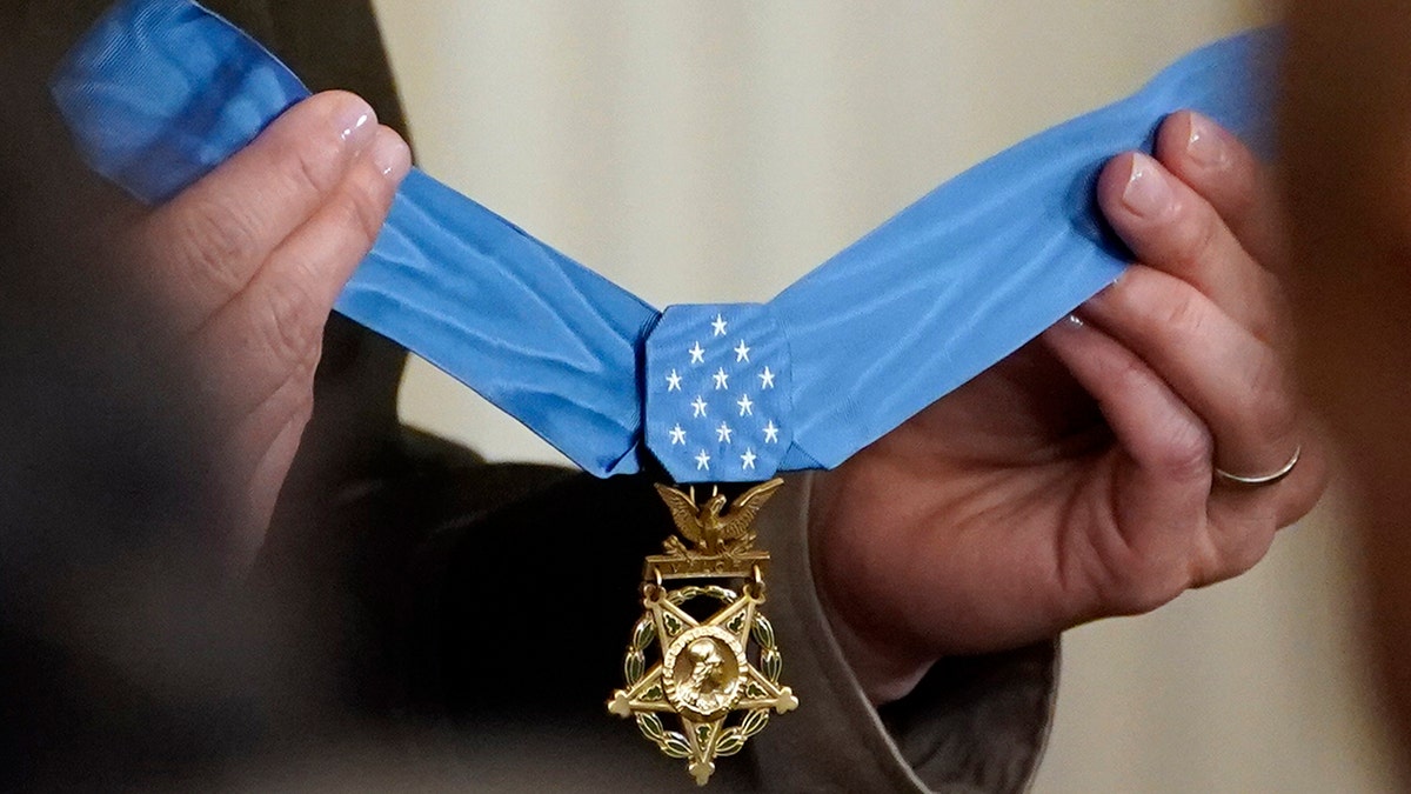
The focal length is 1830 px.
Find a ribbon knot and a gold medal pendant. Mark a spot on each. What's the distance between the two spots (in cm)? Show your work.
Ribbon knot: at (719, 393), depth ≈ 41.6 cm
Gold medal pendant: at (704, 634), depth ≈ 42.1 cm
Gap in the image plane ≈ 5.6 cm
Depth gap = 42.1 − 41.6 = 0.5 cm
Distance = √(gap in the image plane² + depth gap²) = √(5.6² + 0.5²) = 5.6 cm
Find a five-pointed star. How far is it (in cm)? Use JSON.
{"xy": [696, 724], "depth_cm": 42.6}
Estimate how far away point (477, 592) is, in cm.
46.6
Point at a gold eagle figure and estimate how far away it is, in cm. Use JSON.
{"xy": [713, 519], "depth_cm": 42.2}
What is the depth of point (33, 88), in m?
0.395
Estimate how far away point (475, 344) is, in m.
0.411
